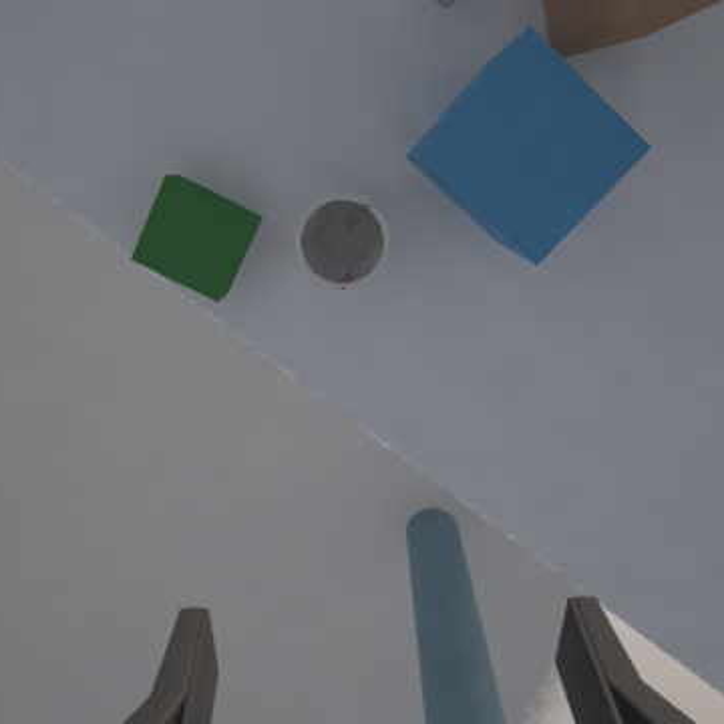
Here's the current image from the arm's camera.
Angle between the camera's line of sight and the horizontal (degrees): 74 degrees
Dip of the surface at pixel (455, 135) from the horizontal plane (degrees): 0 degrees
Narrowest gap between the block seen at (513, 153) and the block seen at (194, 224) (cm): 6 centimetres
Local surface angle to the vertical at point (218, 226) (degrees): 90 degrees
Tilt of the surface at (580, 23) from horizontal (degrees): 90 degrees
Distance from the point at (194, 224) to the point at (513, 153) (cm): 11 centimetres
